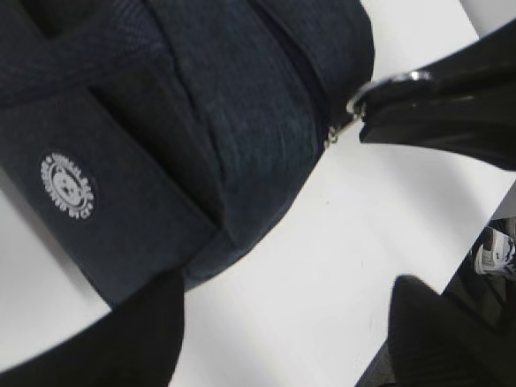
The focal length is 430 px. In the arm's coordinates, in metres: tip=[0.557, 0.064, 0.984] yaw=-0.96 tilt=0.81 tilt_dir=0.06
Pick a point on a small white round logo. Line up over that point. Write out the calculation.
Small white round logo: pixel (67, 187)
Spot straight below the gripper: (137, 322)
Gap right in the picture ~ -0.058 m
Gap up in the picture ~ 0.057 m
Picture right, in the arm's axes = (cos(yaw), sin(yaw)) = (cos(-0.96), sin(-0.96)) = (0.574, -0.819)
Picture up, in the arm's axes = (-sin(yaw), cos(yaw)) = (0.819, 0.574)
Move = gap right * picture right + gap up * picture up = -0.058 * (0.574, -0.819) + 0.057 * (0.819, 0.574) = (0.013, 0.080) m
Target = tip + move = (0.557, 0.064) + (0.013, 0.080) = (0.570, 0.144) m
Distance to move = sqrt(0.013**2 + 0.080**2) = 0.081 m
Lined up already (within 0.02 m)? 0.081 >= 0.02, so no
